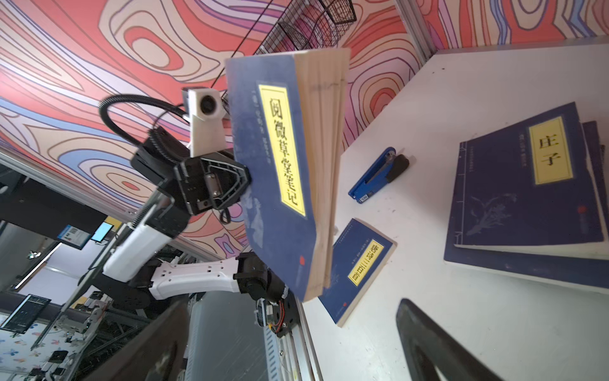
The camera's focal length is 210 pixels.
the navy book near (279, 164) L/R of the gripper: left
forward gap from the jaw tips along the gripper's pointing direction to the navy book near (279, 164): 103 mm
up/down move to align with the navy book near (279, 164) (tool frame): up 27 mm
